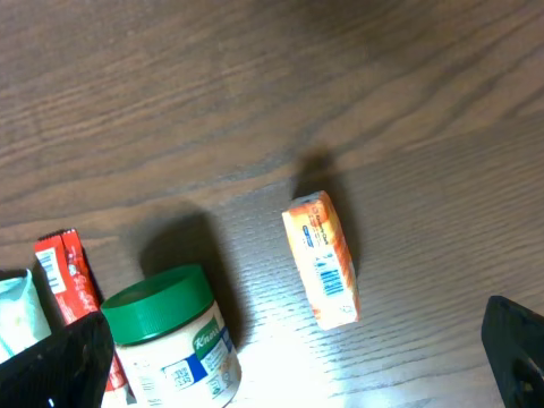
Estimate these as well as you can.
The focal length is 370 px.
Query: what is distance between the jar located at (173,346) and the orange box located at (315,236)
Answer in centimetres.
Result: About 10.2 cm.
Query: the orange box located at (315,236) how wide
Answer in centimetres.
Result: About 3.1 cm.
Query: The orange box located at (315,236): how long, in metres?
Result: About 0.077 m.
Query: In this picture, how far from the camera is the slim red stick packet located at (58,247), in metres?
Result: About 0.269 m.
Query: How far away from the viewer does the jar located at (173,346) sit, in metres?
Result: About 0.209 m.
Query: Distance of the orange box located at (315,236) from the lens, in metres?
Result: About 0.206 m.
